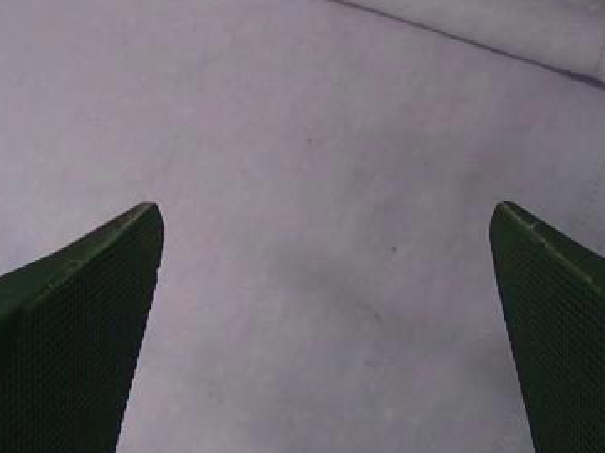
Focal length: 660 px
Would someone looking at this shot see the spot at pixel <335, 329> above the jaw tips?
No.
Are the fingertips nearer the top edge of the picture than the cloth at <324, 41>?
No.
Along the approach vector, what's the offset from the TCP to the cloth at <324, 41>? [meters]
About 0.090 m.
